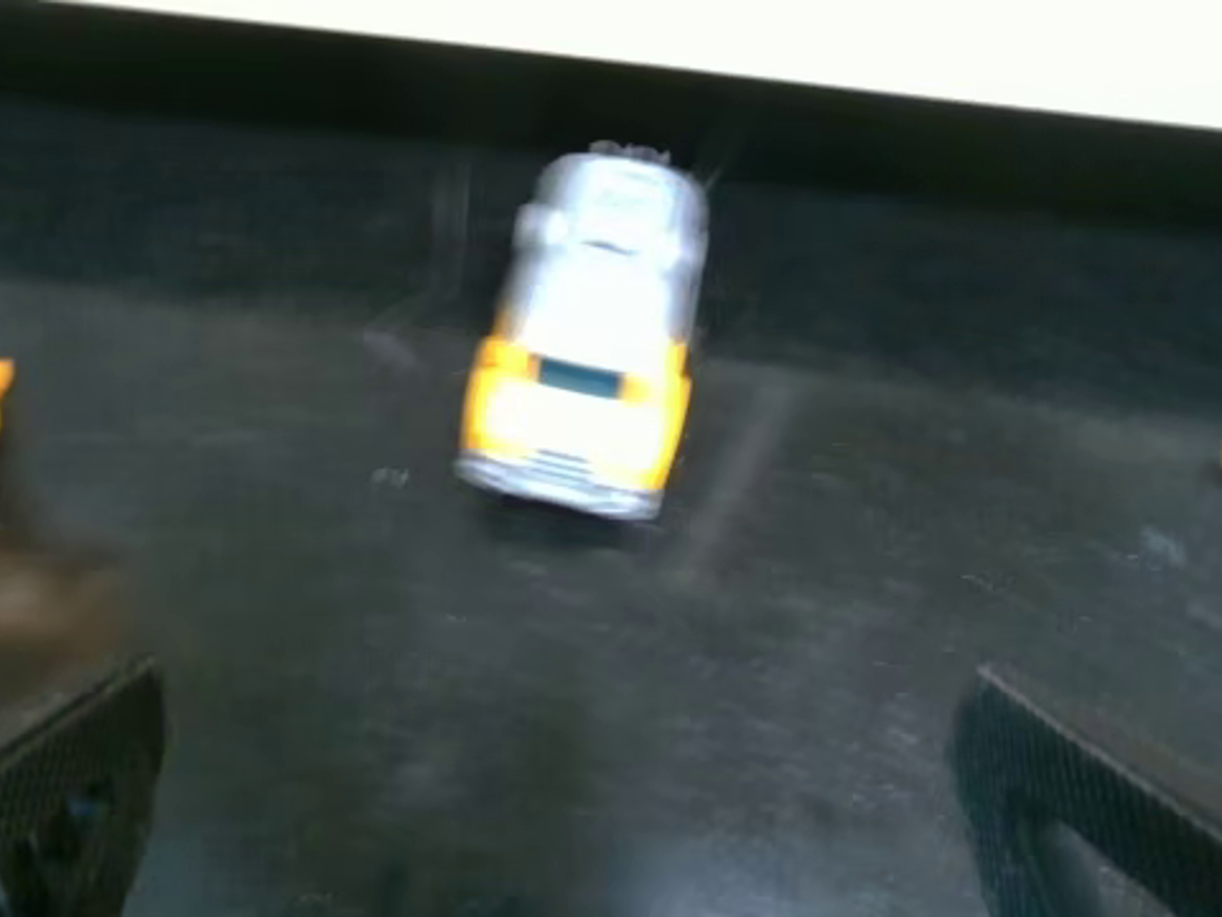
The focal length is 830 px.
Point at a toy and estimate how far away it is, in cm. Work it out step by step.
Location: (581, 378)
Opposite edges: (554, 499), (635, 149)
Apparent span = √((635 − 554)² + (499 − 149)²) = 359 px
Actual span ≈ 11.2 cm
Distance = focal length × actual span / apparent span = 830 × 11.2 / 359 = 25.9 cm
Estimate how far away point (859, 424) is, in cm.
30.2
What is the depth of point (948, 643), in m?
0.26
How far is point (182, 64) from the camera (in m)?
0.39
